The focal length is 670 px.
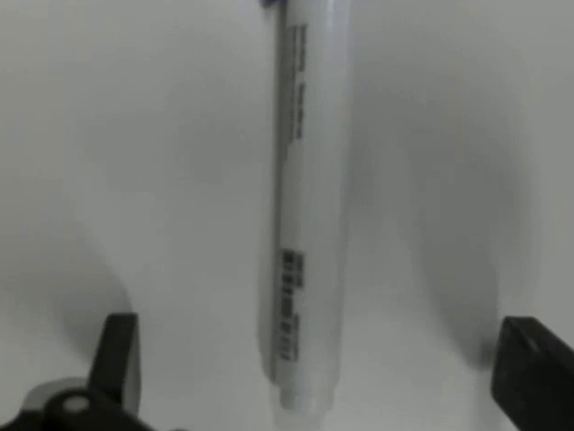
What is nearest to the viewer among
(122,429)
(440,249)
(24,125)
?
(122,429)

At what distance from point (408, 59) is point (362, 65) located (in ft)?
0.034

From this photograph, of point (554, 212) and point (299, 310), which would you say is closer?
point (299, 310)

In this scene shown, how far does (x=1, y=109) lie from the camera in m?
0.143

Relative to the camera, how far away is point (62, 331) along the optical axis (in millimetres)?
151

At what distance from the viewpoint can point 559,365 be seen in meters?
0.140

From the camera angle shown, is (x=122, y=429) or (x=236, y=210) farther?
(x=236, y=210)

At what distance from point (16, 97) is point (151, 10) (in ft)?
0.116

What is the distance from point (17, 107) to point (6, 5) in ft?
0.071

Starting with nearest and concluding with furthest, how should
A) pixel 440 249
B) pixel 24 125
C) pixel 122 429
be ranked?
1. pixel 122 429
2. pixel 24 125
3. pixel 440 249

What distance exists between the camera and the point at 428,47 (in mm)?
159

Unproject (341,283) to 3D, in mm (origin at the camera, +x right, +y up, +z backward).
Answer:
(12, -16, -154)

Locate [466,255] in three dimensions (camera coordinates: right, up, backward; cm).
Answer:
(4.2, -1.0, -16.6)

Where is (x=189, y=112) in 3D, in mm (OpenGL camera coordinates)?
(-22, 23, -151)

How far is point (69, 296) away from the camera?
0.494ft

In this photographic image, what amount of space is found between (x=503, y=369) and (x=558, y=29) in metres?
0.079

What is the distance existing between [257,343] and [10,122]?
0.077 metres

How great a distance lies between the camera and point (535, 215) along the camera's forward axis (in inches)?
6.62

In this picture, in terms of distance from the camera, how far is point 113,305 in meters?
0.153

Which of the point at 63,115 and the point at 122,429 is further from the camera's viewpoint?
the point at 63,115

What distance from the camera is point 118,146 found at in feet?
0.488

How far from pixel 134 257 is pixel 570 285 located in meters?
0.106

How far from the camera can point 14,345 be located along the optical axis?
14.9 cm
